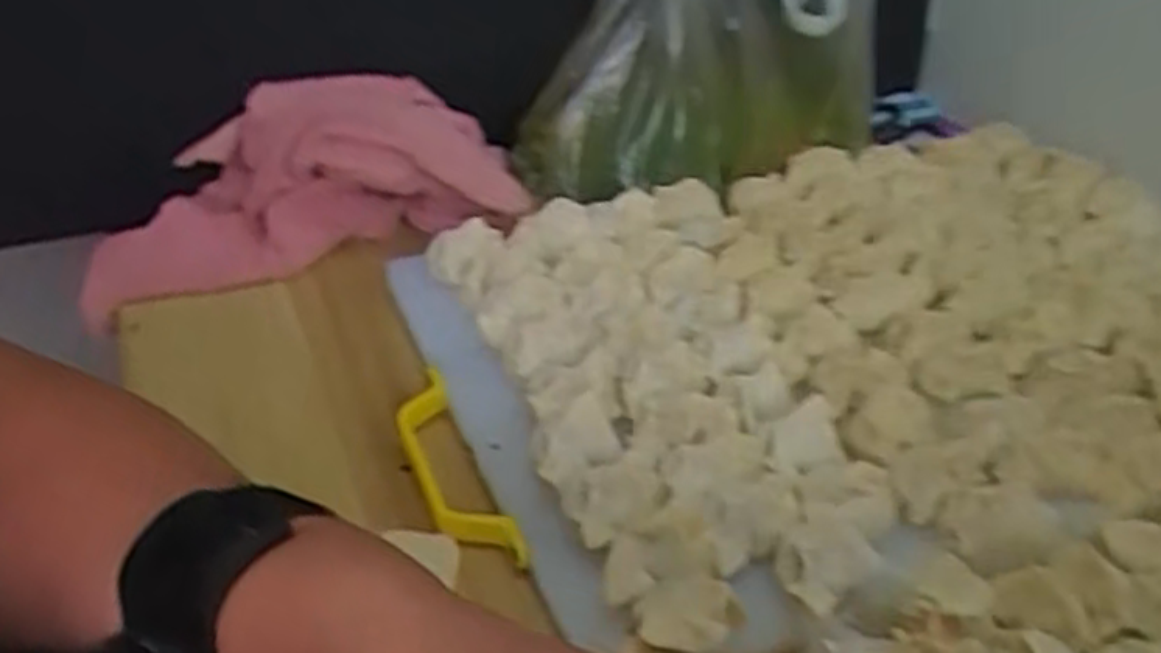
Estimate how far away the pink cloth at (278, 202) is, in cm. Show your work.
Edges: (79, 304), (519, 182)
Physical span ≈ 27.0 cm
Span in the image = √((519 − 79)² + (304 − 182)²) = 457 px
Focal length ≈ 1090 px
Distance from the camera = focal length × physical span ÷ span in the image = 1090 × 27.0 ÷ 457 = 64.4 cm
